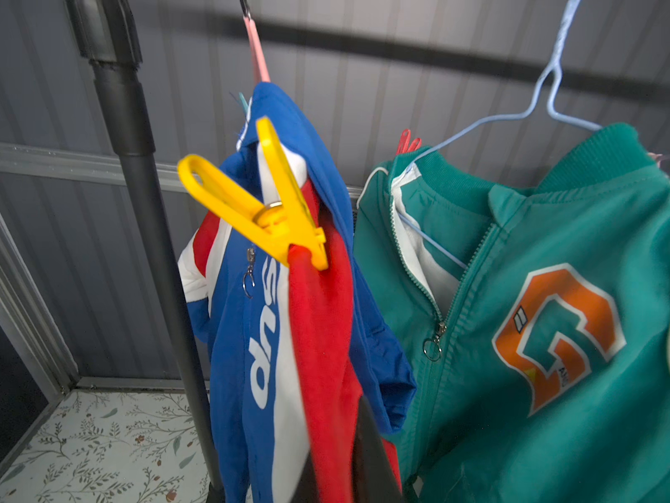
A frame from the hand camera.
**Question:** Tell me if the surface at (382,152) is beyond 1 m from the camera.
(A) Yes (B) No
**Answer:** B

